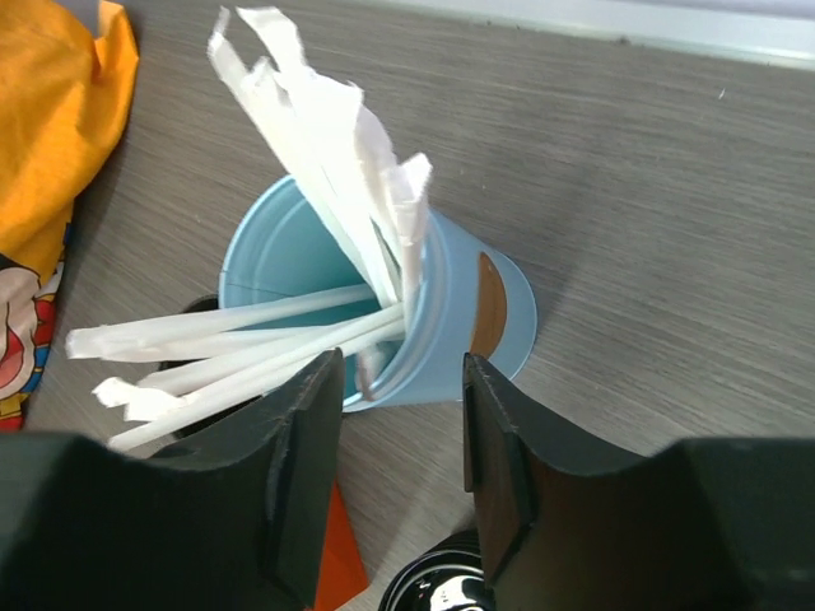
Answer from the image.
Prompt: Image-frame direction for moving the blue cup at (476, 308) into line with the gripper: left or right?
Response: left

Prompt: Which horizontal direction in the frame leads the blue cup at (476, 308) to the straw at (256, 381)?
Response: left

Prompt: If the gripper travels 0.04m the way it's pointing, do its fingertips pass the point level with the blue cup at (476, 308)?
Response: No

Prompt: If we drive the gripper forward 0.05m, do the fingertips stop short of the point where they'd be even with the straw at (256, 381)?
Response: No

